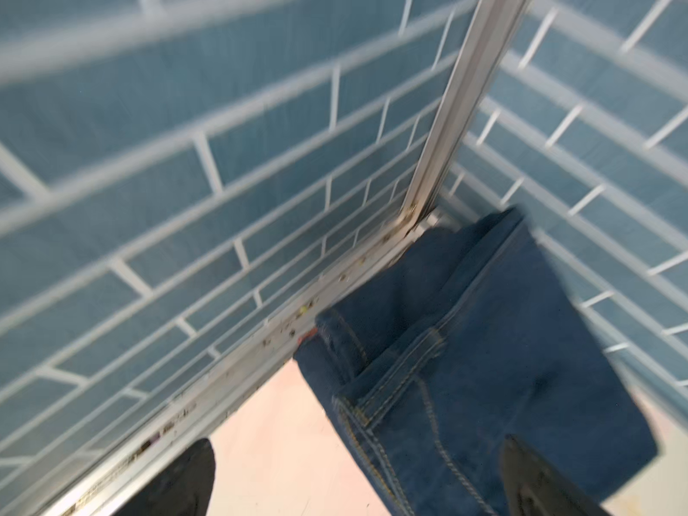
Q: How far do I need to slide sideways to line up with the denim at (453, 357)?
A: 62 millimetres to the right
Q: Report the distance the denim at (453, 357) lies ahead of the fingertips along the gripper's heading.
A: 77 millimetres
